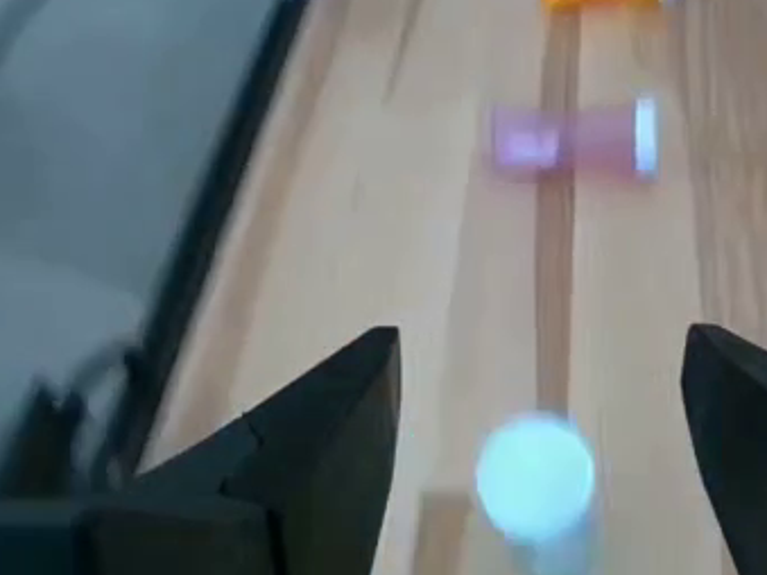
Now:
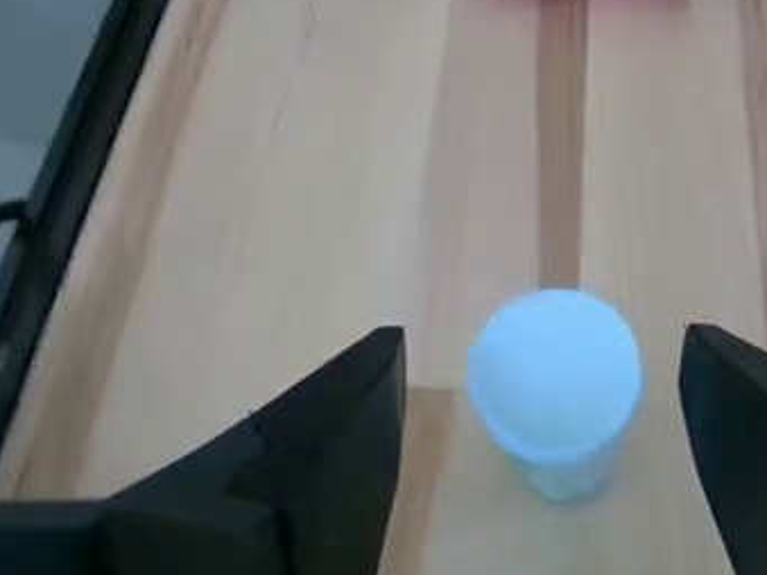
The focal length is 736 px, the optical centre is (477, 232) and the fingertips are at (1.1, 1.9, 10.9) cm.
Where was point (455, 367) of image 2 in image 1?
[468, 474]
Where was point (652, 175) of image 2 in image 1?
[625, 320]
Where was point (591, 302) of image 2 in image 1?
[566, 434]
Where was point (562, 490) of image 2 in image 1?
[553, 571]
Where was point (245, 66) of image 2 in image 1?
[305, 230]
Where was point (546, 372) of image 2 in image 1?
[531, 477]
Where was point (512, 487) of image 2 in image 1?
[514, 573]
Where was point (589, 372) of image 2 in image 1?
[560, 476]
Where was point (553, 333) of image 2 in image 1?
[539, 450]
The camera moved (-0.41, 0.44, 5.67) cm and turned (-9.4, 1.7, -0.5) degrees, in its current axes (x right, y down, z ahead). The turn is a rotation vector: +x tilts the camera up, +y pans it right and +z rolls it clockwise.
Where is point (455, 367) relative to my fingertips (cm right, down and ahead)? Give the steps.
Same point in image 1: (468, 474)
Lens distortion: small, but there's too little parallax to triangulate reliably
Depth ≈ 17.9 cm
Right of the camera = (x - centre x) × depth / focal length = (455 - 477) × 17.9 / 736 = -0.5 cm
Down from the camera = (y - centre y) × depth / focal length = (367 - 232) × 17.9 / 736 = 3.3 cm
Offset = (right, down, depth) - fingertips = (-0.5, 3.3, 17.9) - (1.1, 1.9, 10.9) = (-1.6, 1.4, 7.0) cm
Would the fingertips close on that exact spot? no
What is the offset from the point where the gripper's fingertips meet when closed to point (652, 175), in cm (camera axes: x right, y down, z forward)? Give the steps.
Same point in image 1: (625, 320)
Lens distortion: small
Corrected for the turn = (625, 320) rotated by (9.4, -1.7, 0.5) degrees = (601, 200)
Parallax in x = 601 - 652 = -51 px
Pixels from centre = 601 - 477 = 124 px
Depth = (focal length × move right - pixels from centre × move ahead) / parallax = (736 × (-0.41) - 124 × 5.67) / (-51) = (-301.76 - 703.08) / (-51) = -1004.84 / (-51) = 19.7 cm
Right of the camera = (x - centre x) × depth / focal length = (652 - 477) × 19.7 / 736 = 4.7 cm
Down from the camera = (y - centre y) × depth / focal length = (175 - 232) × 19.7 / 736 = -1.5 cm
Offset = (right, down, depth) - fingertips = (4.7, -1.5, 19.7) - (1.1, 1.9, 10.9) = (3.6, -3.4, 8.8) cm
Would the fingertips close on that exact spot? no
